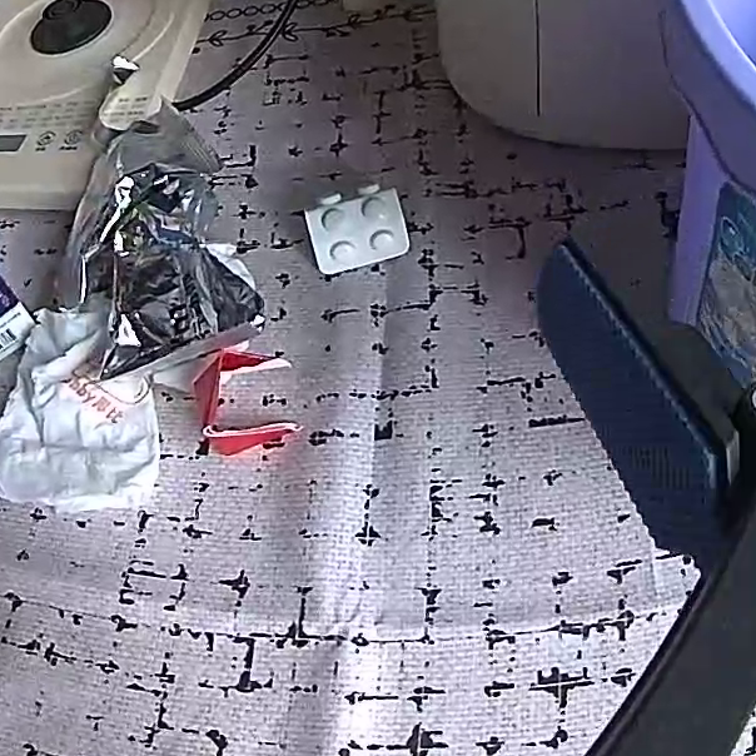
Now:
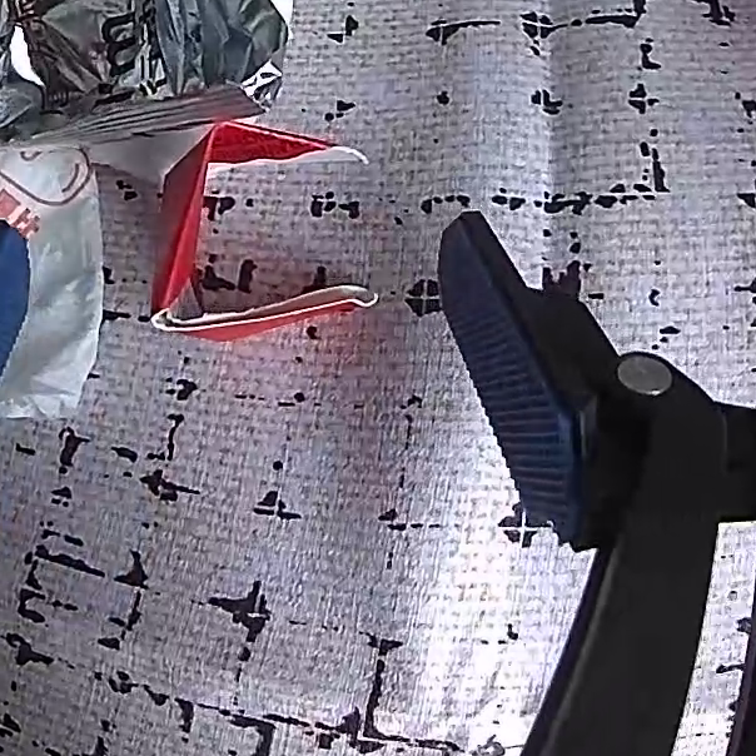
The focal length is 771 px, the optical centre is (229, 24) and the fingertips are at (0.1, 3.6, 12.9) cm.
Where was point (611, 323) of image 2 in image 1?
[406, 447]
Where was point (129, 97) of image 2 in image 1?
[185, 343]
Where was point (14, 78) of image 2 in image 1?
[122, 344]
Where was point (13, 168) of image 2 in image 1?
[108, 385]
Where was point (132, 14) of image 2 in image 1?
[185, 304]
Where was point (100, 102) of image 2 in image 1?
[170, 349]
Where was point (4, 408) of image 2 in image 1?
[107, 504]
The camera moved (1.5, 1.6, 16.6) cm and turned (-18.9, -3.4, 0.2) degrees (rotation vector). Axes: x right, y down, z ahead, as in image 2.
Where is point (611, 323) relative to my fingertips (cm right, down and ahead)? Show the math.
In image 1: (406, 447)
Lens distortion: too large to triangulate
Depth by eye ≈ 11.5 cm
Right of the camera ≈ 6.6 cm
Down from the camera ≈ 5.2 cm
From the fingertips = (right, down, depth) - fingertips = (6.6, 5.2, 11.5) - (0.1, 3.6, 12.9) = (6.5, 1.6, -1.4) cm
Is that point where the fingertips would close? no
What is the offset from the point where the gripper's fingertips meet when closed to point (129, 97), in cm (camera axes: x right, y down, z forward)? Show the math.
In image 1: (185, 343)
Lens distortion: too large to triangulate
Depth by eye ≈ 13.7 cm
Right of the camera = (x - centre x) · depth / focal length = (129 - 229) · 13.7 / 771 = -1.8 cm
Down from the camera = (y - centre y) · depth / focal length = (97 - 24) · 13.7 / 771 = 1.3 cm
From the fingertips = (right, down, depth) - fingertips = (-1.8, 1.3, 13.7) - (0.1, 3.6, 12.9) = (-1.9, -2.3, 0.8) cm
Is that point where the fingertips would close? no
